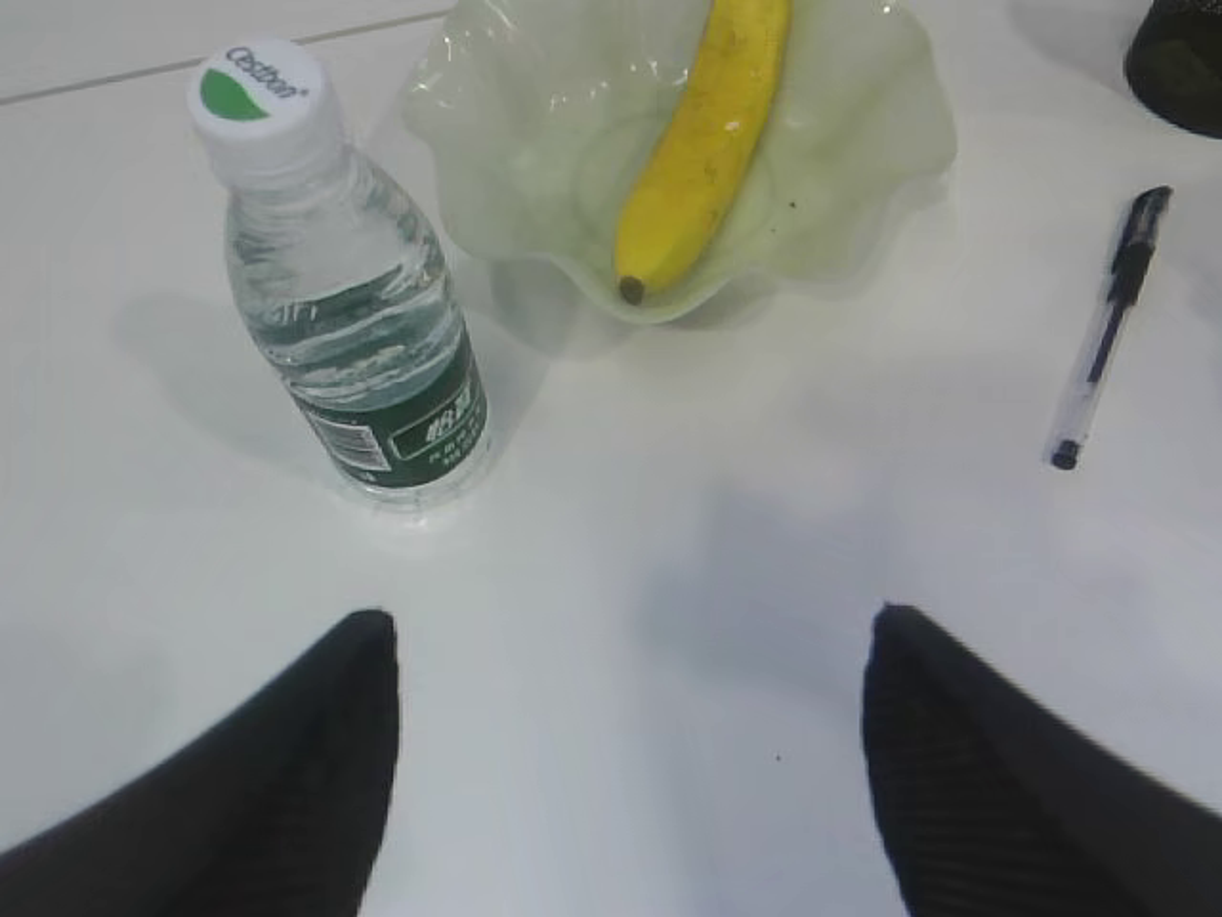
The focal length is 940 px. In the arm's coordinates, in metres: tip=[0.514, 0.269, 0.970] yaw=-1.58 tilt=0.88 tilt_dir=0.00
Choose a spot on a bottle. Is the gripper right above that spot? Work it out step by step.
Bottle: at (354, 325)
Spot straight below the gripper: (621, 840)
Error right in the image ≈ -0.073 m
Error up in the image ≈ 0.115 m
Image right, in the arm's axes = (cos(yaw), sin(yaw)) = (cos(-1.58), sin(-1.58)) = (-0.009, -1.000)
Image up, in the arm's axes = (-sin(yaw), cos(yaw)) = (1.000, -0.009)
Move = error right × image right + error up × image up = -0.073 × (-0.009, -1.000) + 0.115 × (1.000, -0.009) = (0.116, 0.072) m
Goal = tip + move = (0.514, 0.269) + (0.116, 0.072) = (0.630, 0.341) m
Length of the move = √(0.116² + 0.072²) = 0.137 m
Lined up (within 0.02 m)? 0.137 ≥ 0.02, so no
